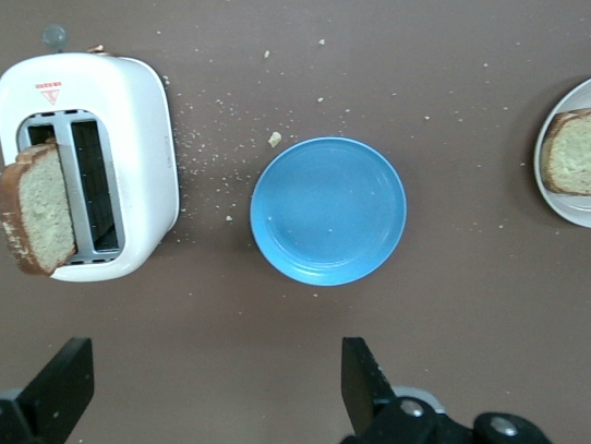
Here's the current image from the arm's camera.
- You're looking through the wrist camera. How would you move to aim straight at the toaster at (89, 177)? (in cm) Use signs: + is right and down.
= -14.5, -4.9
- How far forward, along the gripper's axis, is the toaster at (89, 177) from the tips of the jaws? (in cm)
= 25.9
